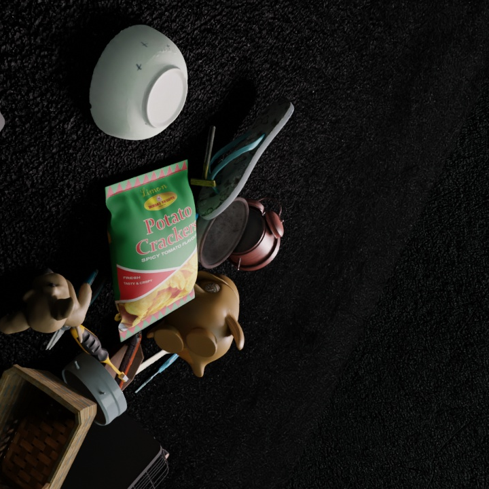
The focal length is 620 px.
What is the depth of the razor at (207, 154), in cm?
105.4
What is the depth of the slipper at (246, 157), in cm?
110.3
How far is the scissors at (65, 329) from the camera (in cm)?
98.5
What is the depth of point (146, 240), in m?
0.964
